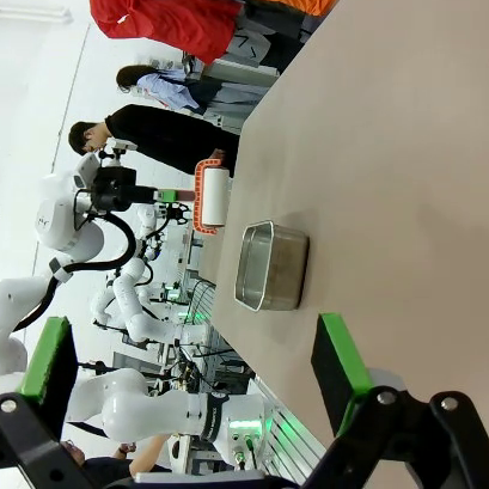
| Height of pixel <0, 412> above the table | 24.8 centimeters |
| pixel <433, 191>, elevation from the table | 0.0 centimeters |
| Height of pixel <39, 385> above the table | 24.1 centimeters |
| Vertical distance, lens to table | 22.0 centimeters |
